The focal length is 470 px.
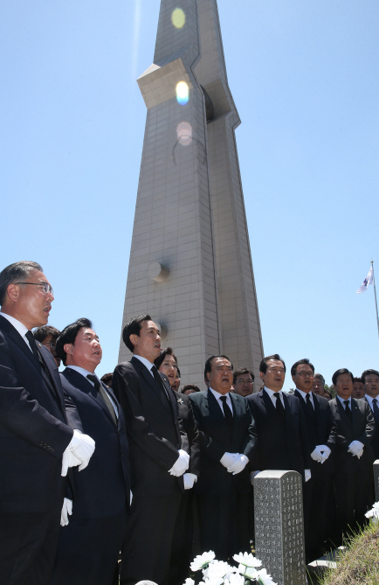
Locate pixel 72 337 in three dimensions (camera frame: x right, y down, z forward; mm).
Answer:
(-925, 353, 3666)

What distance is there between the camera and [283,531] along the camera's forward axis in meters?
3.18

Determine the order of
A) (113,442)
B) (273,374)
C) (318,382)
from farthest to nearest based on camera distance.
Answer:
(318,382)
(273,374)
(113,442)

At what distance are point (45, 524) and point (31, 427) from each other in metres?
0.52

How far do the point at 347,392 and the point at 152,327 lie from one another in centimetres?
348

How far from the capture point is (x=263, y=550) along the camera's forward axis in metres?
3.20

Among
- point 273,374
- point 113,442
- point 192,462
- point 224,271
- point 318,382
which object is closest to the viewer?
point 113,442

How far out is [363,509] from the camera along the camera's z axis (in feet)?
19.9

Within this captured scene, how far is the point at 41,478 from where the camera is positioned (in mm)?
2429

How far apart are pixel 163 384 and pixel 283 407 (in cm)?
174

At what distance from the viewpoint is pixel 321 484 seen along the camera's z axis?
18.1 feet

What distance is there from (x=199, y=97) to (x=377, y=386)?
1392 centimetres

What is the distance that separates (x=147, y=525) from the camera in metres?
3.51

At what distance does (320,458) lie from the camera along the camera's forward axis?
541cm

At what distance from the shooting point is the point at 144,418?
376cm

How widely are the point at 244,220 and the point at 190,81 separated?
215 inches

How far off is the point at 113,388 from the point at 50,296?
1252 mm

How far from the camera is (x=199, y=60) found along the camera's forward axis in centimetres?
1899

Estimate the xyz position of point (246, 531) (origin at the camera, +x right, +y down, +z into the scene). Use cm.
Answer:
(58, 242, 462)

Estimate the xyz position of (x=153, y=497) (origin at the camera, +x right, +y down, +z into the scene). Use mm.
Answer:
(-283, 1595, 3574)

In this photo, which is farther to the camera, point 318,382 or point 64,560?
point 318,382

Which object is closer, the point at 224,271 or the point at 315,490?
the point at 315,490
